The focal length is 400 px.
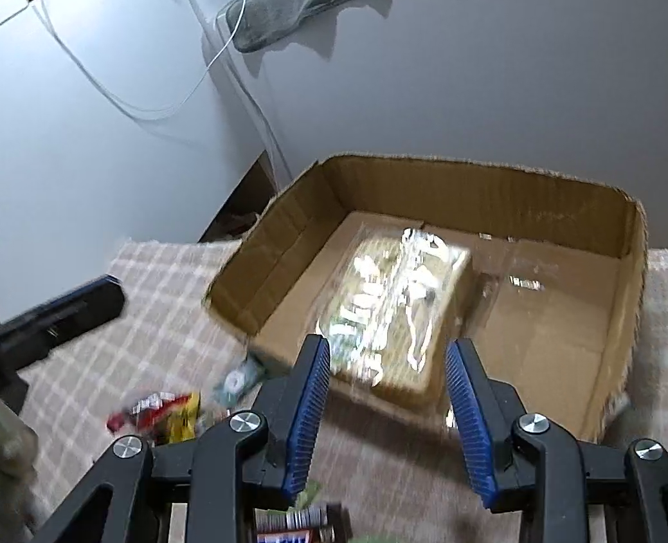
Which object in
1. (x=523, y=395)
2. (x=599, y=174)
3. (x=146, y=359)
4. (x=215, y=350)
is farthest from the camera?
(x=599, y=174)

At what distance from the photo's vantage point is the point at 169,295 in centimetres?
40.3

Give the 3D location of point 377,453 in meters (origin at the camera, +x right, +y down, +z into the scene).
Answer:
(0.024, 0.109, 0.219)

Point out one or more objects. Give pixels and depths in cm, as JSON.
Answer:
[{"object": "open cardboard box", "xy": [509, 200], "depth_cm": 25.4}, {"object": "red-yellow packet", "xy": [162, 409], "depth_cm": 26.5}]

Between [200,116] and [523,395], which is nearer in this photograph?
[523,395]

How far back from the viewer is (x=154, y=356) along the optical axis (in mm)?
350

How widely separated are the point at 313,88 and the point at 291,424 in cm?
71.7

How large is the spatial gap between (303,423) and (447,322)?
0.158 m

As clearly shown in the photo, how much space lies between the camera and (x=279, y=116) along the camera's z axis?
30.39 inches

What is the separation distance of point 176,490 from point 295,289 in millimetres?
262

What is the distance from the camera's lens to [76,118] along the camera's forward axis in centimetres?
46.3

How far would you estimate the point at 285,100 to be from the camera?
2.413ft

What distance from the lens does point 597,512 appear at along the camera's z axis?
0.143 meters

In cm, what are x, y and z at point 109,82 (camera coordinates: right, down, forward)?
(-36.3, -28.5, 50.0)

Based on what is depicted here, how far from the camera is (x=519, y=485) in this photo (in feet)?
0.205

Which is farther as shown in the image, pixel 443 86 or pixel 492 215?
pixel 443 86

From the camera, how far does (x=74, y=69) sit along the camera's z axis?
440 mm

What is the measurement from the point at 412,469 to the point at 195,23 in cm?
79.1
